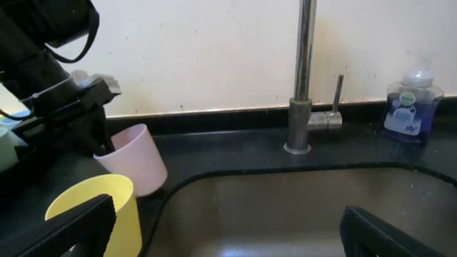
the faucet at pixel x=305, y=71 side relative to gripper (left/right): right
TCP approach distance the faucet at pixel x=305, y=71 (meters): 0.30
